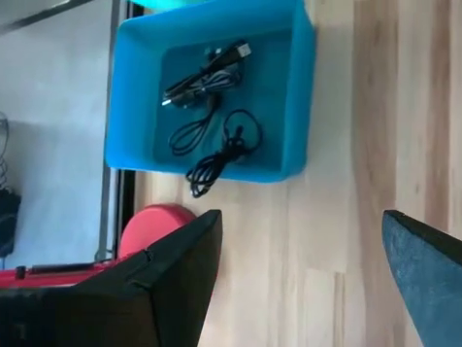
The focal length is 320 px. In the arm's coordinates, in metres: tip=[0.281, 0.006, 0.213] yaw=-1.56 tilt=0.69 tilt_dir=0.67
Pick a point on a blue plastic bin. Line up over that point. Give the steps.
Blue plastic bin: at (163, 42)
Where the gripper would land: (390, 231)
Gap right in the image ≈ -0.273 m
Gap up in the image ≈ 0.257 m
Image right, in the arm's axes = (cos(yaw), sin(yaw)) = (cos(-1.56), sin(-1.56)) = (0.011, -1.000)
Image up, in the arm's axes = (-sin(yaw), cos(yaw)) = (1.000, 0.011)
Move = gap right × image right + gap up × image up = -0.273 × (0.011, -1.000) + 0.257 × (1.000, 0.011) = (0.254, 0.276) m
Target = tip + move = (0.281, 0.006) + (0.254, 0.276) = (0.535, 0.282) m
Distance to move = √(0.254² + 0.276²) = 0.375 m
Already lined up (within 0.02 m)? 0.375 ≥ 0.02, so no
